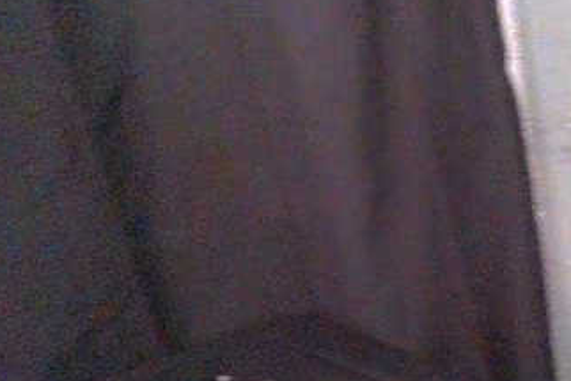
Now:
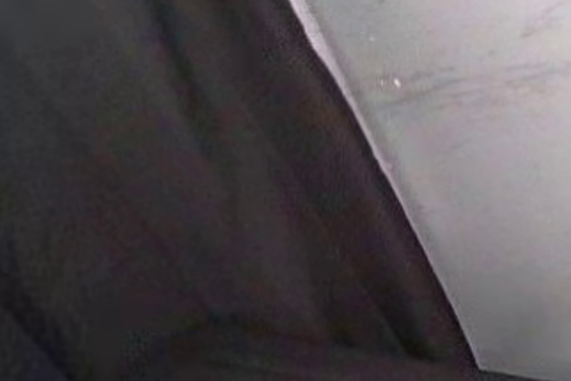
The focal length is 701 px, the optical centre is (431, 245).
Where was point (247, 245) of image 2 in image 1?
[376, 249]
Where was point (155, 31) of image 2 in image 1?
[364, 9]
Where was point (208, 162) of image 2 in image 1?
[368, 154]
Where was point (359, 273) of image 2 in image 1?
[474, 312]
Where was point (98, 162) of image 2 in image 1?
[265, 121]
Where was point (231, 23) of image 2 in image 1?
[438, 25]
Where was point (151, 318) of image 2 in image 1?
[259, 294]
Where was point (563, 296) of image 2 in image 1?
out of view
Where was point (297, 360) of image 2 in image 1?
out of view
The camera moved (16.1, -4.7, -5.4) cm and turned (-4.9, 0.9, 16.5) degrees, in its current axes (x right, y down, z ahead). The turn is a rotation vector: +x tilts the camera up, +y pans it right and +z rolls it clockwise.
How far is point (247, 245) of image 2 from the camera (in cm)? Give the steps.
In image 1: (376, 249)
Lens distortion: small
With the camera's turn undone = (376, 249) rotated by (4.9, -0.9, -16.5) degrees = (360, 207)
Disparity in x = 360 - 247 = 113 px
Pixels from centre = 360 - 431 = -71 px
Depth = (focal length * move right - pixels from centre * move ahead) / disparity = (701 * 16.1 - (-71) * (-5.4)) / 113 = (11286.1 - 383.4) / 113 = 10902.7 / 113 = 96.5 cm
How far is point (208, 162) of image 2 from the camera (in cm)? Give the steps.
In image 1: (368, 154)
Lens distortion: small
With the camera's turn undone = (368, 154) rotated by (4.9, -0.9, -16.5) degrees = (324, 117)
Disparity in x = 324 - 208 = 116 px
Pixels from centre = 324 - 431 = -107 px
Depth = (focal length * move right - pixels from centre * move ahead) / disparity = (701 * 16.1 - (-107) * (-5.4)) / 116 = (11286.1 - 577.8) / 116 = 10708.3 / 116 = 92.3 cm
